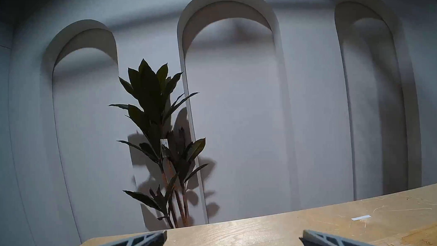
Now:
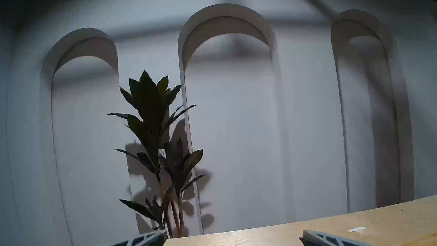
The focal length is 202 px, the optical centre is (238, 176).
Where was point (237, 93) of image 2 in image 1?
[239, 80]
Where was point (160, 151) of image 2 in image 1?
[162, 141]
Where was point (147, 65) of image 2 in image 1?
[146, 54]
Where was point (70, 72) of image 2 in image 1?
[70, 65]
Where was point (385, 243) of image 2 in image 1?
[390, 233]
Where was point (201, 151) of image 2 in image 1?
[203, 140]
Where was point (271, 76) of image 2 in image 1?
[273, 62]
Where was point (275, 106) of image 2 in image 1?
[278, 91]
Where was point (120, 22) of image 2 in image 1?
[118, 12]
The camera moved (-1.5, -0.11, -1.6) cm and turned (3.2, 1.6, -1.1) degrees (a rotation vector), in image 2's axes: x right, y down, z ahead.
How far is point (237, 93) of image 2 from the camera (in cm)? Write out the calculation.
In image 1: (239, 80)
Lens distortion: small
Without the rotation = (239, 80) rotated by (-3.2, -1.6, 1.1) degrees = (235, 93)
Shift in x = 235 - 237 = -2 px, too small to triangulate
Depth by eye ≈ 174.8 cm
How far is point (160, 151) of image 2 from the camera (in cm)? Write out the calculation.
In image 1: (162, 141)
Lens distortion: small
Without the rotation = (162, 141) rotated by (-3.2, -1.6, 1.1) degrees = (157, 151)
Shift in x = 157 - 160 = -3 px, too small to triangulate
Depth by eye ≈ 141.4 cm
